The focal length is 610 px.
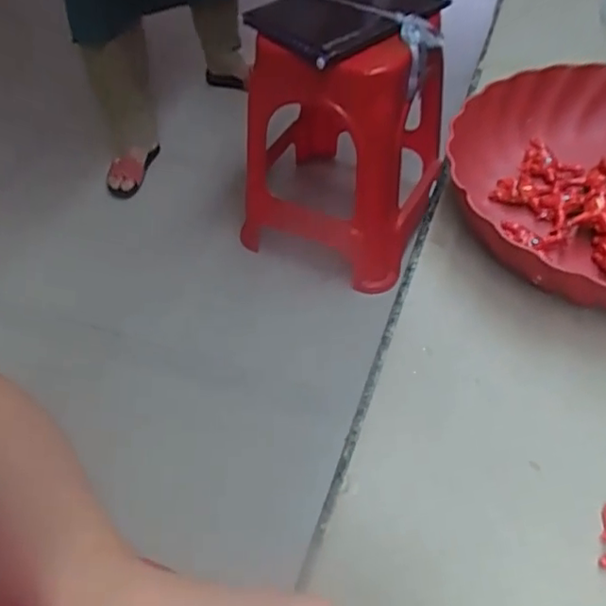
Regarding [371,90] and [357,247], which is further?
[357,247]

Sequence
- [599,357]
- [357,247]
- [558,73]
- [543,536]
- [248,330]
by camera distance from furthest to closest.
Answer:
[248,330] > [357,247] > [558,73] > [599,357] > [543,536]

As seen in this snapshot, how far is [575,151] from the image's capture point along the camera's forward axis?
49.6cm

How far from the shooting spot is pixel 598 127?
50.4 cm

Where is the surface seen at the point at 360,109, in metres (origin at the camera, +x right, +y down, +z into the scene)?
(0.100, -0.338, 1.083)

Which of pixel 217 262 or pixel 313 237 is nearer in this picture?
pixel 313 237

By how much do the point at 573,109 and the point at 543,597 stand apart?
382 mm

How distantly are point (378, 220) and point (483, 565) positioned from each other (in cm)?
100.0

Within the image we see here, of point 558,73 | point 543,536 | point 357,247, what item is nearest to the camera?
point 543,536

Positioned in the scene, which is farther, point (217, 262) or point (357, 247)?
point (217, 262)

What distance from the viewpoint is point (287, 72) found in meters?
1.098

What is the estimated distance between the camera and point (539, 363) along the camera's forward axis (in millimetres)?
371

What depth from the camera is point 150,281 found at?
168.6cm

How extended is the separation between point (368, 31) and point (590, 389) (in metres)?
0.958

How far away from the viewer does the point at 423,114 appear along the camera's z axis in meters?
1.314

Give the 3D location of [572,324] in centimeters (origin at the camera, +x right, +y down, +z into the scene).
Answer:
(17.1, 1.4, 38.3)

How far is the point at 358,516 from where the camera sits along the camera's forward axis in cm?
30.9

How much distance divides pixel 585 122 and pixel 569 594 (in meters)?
0.378

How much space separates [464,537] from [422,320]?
139mm

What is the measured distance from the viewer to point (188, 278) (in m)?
1.672

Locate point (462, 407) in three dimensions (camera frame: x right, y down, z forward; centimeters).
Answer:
(9.4, 6.1, 35.2)

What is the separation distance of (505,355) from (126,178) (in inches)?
53.48

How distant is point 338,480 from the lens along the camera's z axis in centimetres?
32.6
